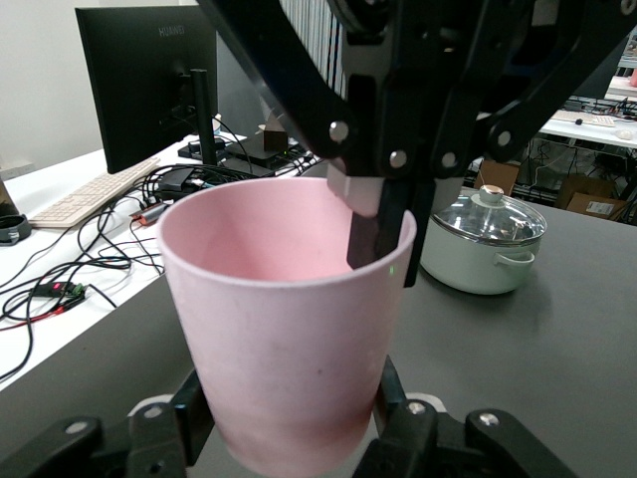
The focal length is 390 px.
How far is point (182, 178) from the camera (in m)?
1.05
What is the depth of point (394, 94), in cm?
10.2
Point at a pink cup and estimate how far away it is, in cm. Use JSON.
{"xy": [289, 328], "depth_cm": 8.3}
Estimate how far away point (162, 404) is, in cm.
11.7
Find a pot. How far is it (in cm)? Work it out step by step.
Location: (481, 249)
Opposite edges: (460, 289), (503, 191)
Span in the image = √((503 - 460)² + (289 - 191)²) = 107 px
Actual span ≈ 21.2 cm
Distance from the camera = focal length · actual span / span in the image = 390 · 21.2 / 107 = 77.3 cm
